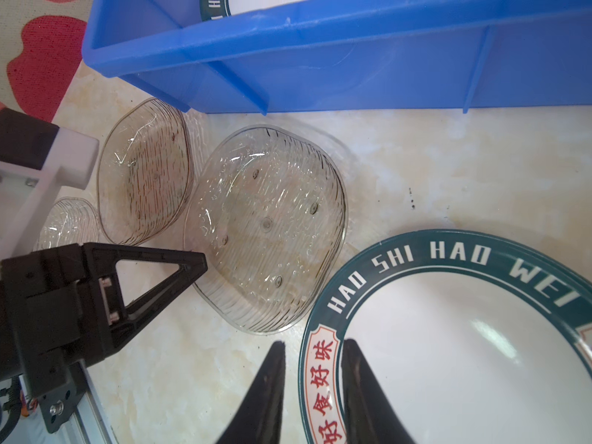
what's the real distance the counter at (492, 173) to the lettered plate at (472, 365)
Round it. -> Roughly 11 centimetres in a straight line.
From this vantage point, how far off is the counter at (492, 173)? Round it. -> About 15 centimetres from the camera.
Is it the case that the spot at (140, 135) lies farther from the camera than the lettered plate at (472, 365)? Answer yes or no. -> Yes
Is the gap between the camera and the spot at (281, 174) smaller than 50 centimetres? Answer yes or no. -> Yes
